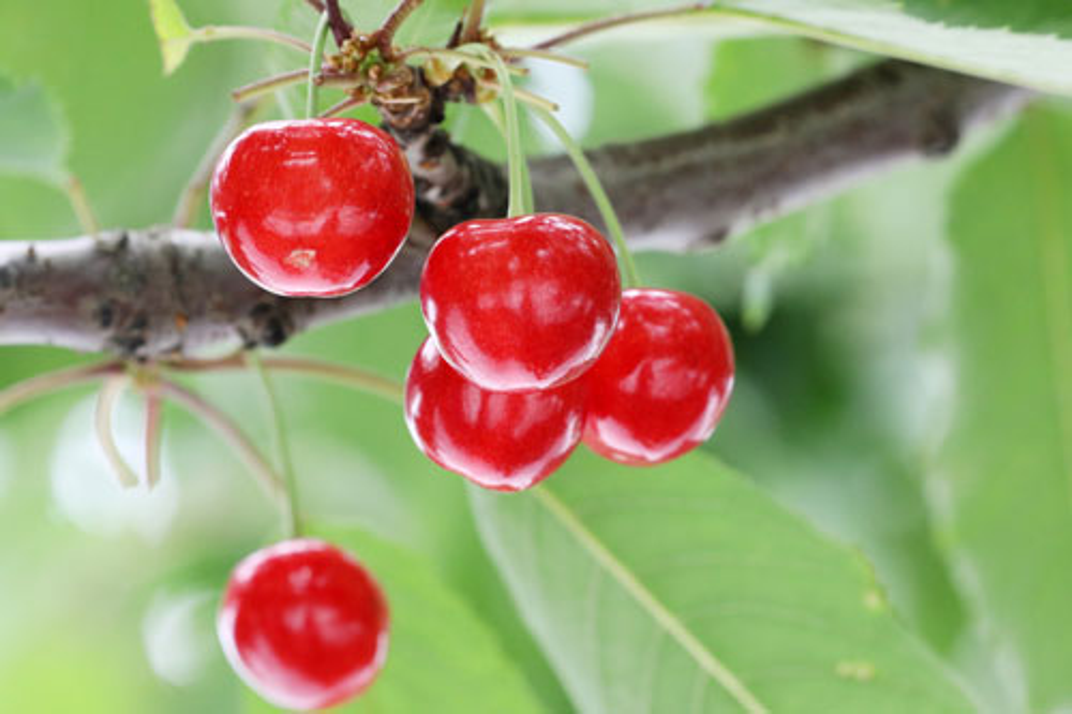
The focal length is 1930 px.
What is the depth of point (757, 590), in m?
0.276
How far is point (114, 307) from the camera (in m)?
0.245
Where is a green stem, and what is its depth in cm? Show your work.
Position in the image: (279, 447)
Endpoints: (254, 350), (299, 534)
Span in the image = √((299 − 254)² + (534 − 350)²) = 189 px
Real span ≈ 2.8 cm
Depth = focal length × real span ÷ span in the image = 1930 × 2.8 ÷ 189 = 28.6 cm
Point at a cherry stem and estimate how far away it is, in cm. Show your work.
Position in the image: (307, 372)
Endpoints: (168, 365), (402, 387)
Span in the image = √((402 − 168)² + (387 − 365)²) = 235 px
Real span ≈ 3.5 cm
Depth = focal length × real span ÷ span in the image = 1930 × 3.5 ÷ 235 = 28.7 cm
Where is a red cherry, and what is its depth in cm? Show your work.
Position in the image: (311, 204)
Endpoints: (213, 211), (412, 200)
Span in the image = √((412 − 213)² + (211 − 200)²) = 199 px
Real span ≈ 2.1 cm
Depth = focal length × real span ÷ span in the image = 1930 × 2.1 ÷ 199 = 20.4 cm
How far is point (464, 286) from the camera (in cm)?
20.5
